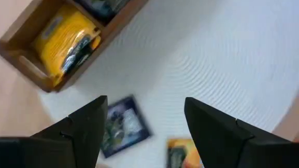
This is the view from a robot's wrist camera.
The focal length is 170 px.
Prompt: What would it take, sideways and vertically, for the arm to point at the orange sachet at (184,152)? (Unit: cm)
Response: right: 6.0, down: 12.6

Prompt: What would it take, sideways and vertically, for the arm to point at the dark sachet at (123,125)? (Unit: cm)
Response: left: 2.6, down: 8.9

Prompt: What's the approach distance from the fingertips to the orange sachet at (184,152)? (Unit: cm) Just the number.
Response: 8.9

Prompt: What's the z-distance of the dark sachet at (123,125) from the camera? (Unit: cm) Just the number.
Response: 23.4

